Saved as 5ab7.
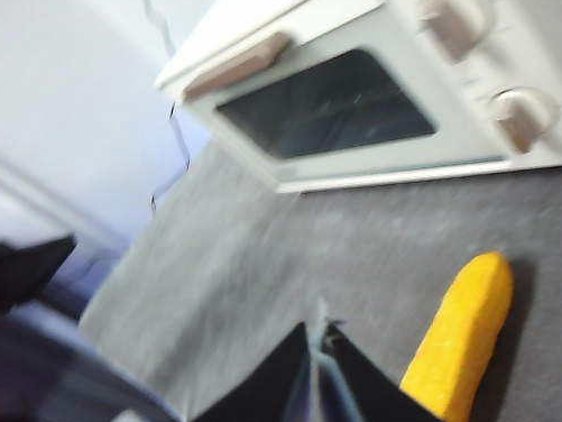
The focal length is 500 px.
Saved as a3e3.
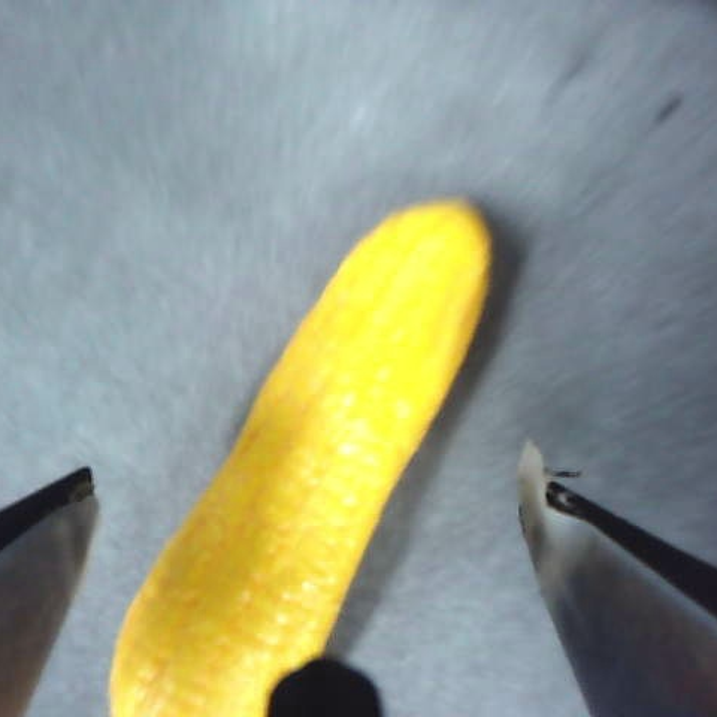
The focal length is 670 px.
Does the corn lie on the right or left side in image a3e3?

left

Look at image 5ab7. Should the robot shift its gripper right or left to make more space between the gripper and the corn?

left

